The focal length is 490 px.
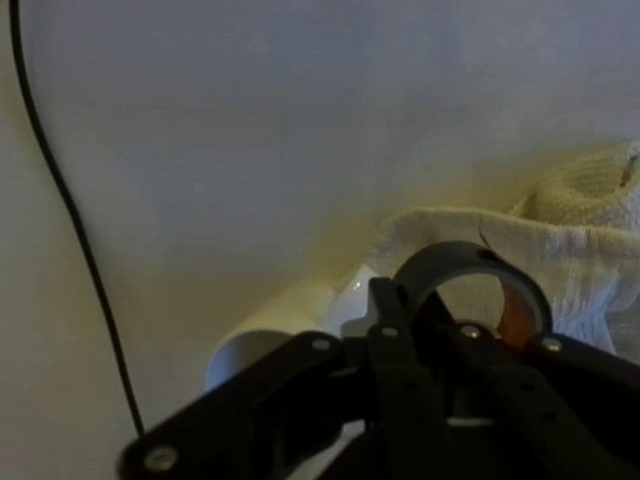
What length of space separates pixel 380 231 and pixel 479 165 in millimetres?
73

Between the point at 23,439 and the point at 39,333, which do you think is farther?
the point at 23,439

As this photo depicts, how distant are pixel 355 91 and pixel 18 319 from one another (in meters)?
0.355

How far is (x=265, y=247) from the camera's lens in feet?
1.166

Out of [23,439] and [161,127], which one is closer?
[161,127]

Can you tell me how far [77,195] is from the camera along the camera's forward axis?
1.246 ft

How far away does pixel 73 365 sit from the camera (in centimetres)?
43.4

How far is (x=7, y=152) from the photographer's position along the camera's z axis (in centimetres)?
37.9

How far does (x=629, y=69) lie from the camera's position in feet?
0.880

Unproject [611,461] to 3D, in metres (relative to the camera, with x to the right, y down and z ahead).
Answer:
(0.045, 0.034, 0.075)

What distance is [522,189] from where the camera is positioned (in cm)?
30.0

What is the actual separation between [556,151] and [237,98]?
20.2 centimetres

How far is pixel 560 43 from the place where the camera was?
27.2 cm

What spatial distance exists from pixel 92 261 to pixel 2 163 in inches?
4.04

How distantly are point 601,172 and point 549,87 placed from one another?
0.183 feet

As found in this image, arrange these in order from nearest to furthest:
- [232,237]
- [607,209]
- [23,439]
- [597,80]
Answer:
[607,209], [597,80], [232,237], [23,439]

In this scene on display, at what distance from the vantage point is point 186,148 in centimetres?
34.7

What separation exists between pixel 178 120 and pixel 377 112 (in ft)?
0.456

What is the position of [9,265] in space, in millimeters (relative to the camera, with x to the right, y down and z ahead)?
(-265, 22, 414)

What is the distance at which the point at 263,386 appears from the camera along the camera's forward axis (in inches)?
4.07

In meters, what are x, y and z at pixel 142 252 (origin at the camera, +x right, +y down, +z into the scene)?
(-0.139, 0.010, 0.382)

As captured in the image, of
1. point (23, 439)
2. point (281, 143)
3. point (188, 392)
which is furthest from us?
point (23, 439)

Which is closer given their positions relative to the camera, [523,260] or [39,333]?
[523,260]
